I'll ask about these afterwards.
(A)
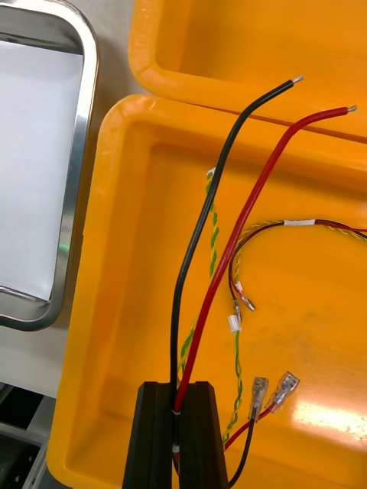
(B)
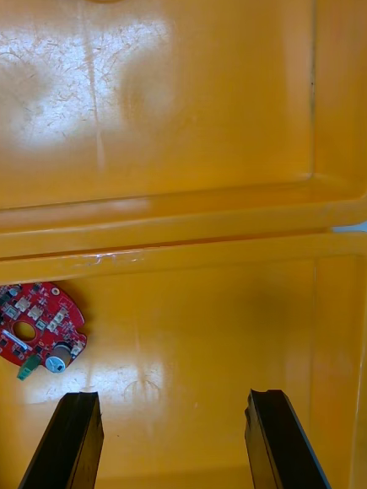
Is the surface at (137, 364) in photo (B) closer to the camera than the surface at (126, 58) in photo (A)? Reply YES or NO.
NO
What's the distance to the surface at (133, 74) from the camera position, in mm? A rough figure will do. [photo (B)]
223 mm
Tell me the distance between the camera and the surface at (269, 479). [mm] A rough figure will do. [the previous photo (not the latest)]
278 mm
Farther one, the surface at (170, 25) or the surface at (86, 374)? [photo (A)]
The surface at (86, 374)
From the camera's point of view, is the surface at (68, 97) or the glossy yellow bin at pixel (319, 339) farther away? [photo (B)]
The glossy yellow bin at pixel (319, 339)
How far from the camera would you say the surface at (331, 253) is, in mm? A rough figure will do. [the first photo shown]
245 mm
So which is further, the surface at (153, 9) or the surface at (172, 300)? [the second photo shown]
The surface at (172, 300)
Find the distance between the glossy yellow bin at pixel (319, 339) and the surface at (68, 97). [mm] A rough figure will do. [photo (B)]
266 mm
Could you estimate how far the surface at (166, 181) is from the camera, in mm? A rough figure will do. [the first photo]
250 mm
